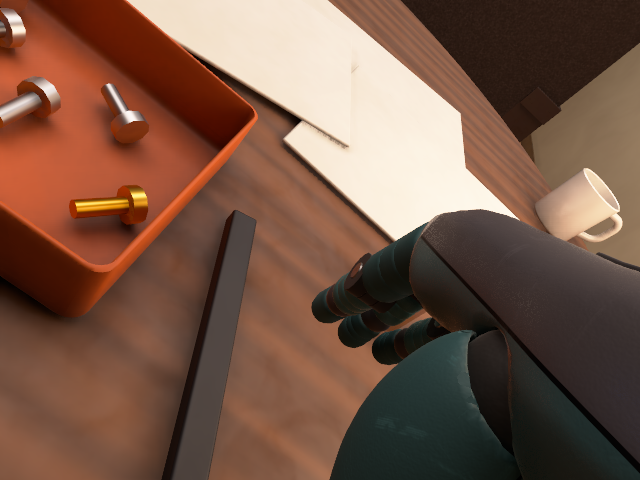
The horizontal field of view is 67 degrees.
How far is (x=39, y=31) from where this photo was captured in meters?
0.321

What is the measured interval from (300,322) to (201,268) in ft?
0.246

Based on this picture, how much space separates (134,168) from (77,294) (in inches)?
4.51

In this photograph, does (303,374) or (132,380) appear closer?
(132,380)

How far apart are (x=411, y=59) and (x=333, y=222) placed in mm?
469

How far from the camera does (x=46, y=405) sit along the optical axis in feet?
0.685

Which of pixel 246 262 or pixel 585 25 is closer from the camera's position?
pixel 246 262

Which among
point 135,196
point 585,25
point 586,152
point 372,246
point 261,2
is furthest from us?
point 586,152

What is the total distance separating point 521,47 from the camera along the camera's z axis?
1709 mm

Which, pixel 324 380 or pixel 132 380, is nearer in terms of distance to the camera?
pixel 132 380

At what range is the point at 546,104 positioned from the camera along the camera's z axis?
1.788 m

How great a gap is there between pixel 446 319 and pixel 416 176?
439mm

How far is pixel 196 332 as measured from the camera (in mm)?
272

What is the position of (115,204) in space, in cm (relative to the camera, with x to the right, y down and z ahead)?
(-11.1, -1.9, 26.2)

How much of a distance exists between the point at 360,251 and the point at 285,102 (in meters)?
0.156

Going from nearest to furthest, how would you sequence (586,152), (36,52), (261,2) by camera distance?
(36,52) < (261,2) < (586,152)

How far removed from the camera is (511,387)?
7.1cm

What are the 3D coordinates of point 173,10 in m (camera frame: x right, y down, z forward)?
(-0.128, -0.200, 0.422)

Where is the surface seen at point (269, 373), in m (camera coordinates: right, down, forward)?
(-0.030, 0.079, 0.286)

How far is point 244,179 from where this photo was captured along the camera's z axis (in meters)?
0.367

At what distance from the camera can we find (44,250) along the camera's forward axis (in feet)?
0.659

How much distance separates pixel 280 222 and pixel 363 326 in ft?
0.588

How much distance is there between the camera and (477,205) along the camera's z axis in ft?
1.919
